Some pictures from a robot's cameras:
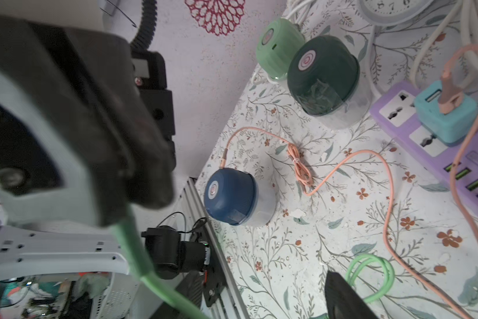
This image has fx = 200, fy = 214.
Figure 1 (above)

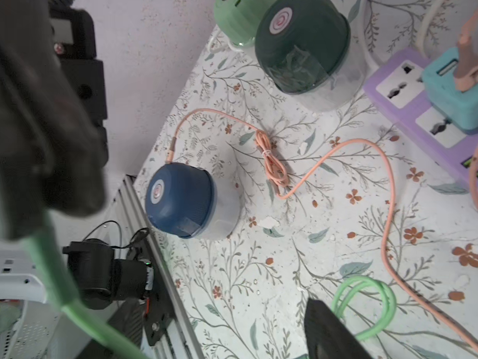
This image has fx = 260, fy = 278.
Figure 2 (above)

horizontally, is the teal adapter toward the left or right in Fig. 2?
Right
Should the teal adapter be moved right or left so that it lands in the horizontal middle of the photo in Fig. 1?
Left
